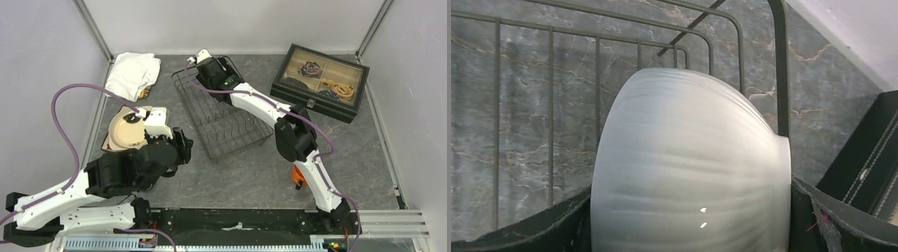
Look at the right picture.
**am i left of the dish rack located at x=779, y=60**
Yes.

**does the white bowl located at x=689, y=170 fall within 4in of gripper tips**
Yes.

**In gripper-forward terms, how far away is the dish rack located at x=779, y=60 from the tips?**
Looks like 75mm.

